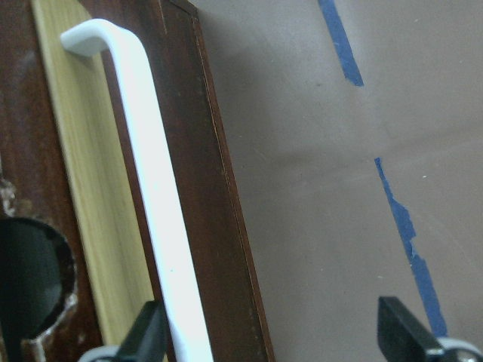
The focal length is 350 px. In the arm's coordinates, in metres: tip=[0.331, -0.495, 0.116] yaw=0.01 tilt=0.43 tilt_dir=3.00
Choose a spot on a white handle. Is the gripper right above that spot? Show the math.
White handle: pixel (96, 35)
Going straight down, the gripper lands at: (323, 252)
Offset right in the image ≈ -0.053 m
Offset up in the image ≈ 0.117 m
Image right, in the arm's axes = (cos(yaw), sin(yaw)) = (cos(0.01), sin(0.01)) = (1.000, 0.010)
Image up, in the arm's axes = (-sin(yaw), cos(yaw)) = (-0.010, 1.000)
Move = offset right × image right + offset up × image up = -0.053 × (1.000, 0.010) + 0.117 × (-0.010, 1.000) = (-0.054, 0.116) m
Target = tip + move = (0.331, -0.495) + (-0.054, 0.116) = (0.277, -0.379) m
Length of the move = √((-0.054)² + 0.116²) = 0.128 m
Lined up (within 0.02 m)? 0.128 ≥ 0.02, so no
